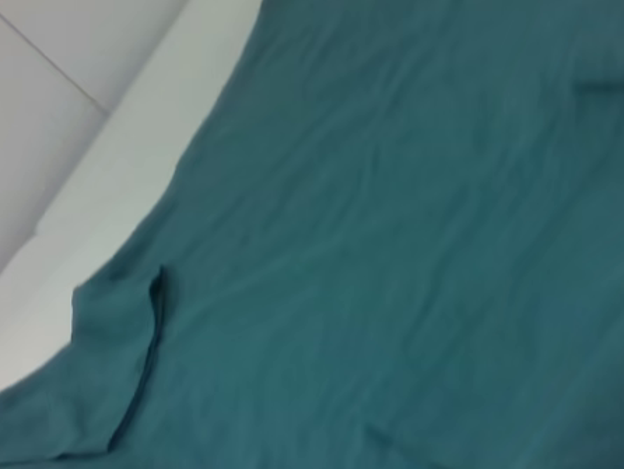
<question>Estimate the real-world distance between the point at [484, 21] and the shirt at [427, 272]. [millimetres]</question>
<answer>It comes to 203 millimetres.</answer>
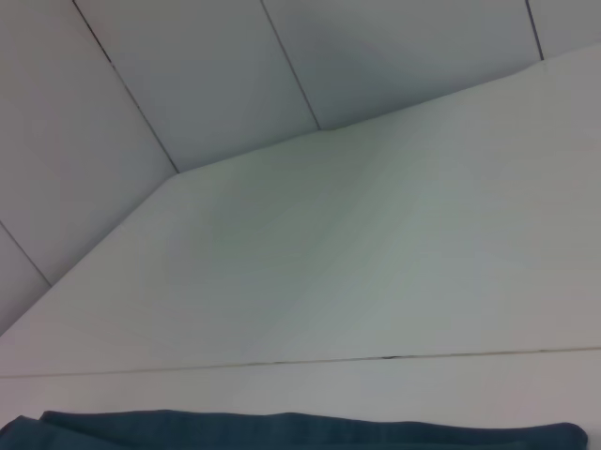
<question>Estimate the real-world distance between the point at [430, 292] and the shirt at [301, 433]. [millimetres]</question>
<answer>It comes to 168 millimetres.</answer>
